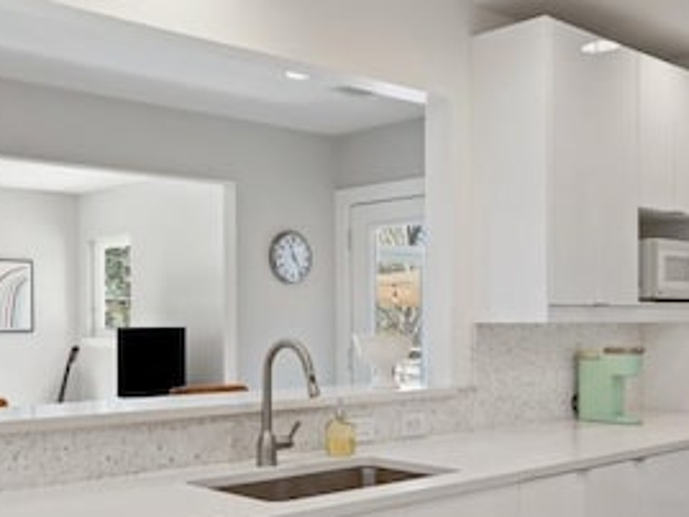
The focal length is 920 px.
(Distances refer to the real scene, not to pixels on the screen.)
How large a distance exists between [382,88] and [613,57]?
91 cm

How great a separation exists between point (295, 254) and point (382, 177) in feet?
2.51

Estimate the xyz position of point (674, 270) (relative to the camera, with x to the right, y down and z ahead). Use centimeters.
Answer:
(131, 5, 369)

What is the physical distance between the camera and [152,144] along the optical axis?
17.7ft

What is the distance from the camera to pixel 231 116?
5739 millimetres

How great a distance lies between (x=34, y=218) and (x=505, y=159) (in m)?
5.72

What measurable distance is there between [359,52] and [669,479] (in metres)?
1.72

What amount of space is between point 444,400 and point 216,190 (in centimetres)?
337

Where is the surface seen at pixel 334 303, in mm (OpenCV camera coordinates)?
(-74, 310, 6218)

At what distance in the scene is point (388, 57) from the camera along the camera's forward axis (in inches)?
121

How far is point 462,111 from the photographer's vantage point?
3.32 m

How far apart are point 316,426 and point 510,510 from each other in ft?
2.18

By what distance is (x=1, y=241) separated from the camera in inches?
305

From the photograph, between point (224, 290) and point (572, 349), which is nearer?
point (572, 349)

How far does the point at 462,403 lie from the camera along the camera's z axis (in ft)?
10.8

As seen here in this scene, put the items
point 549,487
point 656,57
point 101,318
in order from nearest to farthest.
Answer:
1. point 549,487
2. point 656,57
3. point 101,318

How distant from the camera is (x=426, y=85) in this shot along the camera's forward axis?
10.4ft

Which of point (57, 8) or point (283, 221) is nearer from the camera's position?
point (57, 8)

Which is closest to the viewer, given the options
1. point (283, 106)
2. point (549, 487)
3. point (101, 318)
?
point (549, 487)

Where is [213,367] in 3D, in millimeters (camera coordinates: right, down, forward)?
(-903, 754, 6249)

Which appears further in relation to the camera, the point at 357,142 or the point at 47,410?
the point at 357,142

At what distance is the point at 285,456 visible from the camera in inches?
104

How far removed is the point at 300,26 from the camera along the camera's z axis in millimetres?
2812
